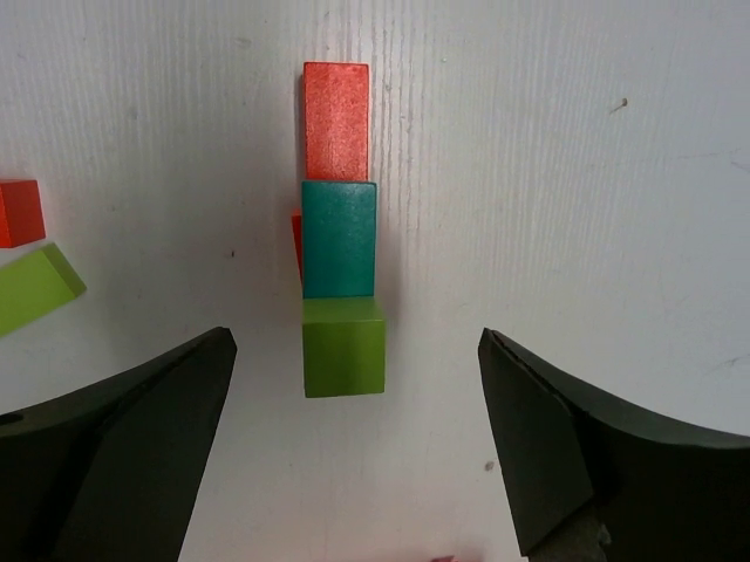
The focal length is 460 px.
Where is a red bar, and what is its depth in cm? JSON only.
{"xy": [336, 120], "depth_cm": 18.0}
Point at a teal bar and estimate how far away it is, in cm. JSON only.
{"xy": [338, 238], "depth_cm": 15.5}
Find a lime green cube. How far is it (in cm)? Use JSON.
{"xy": [342, 345], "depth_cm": 13.9}
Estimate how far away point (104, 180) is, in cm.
19.4
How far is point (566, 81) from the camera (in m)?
0.21
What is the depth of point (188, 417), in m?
0.11
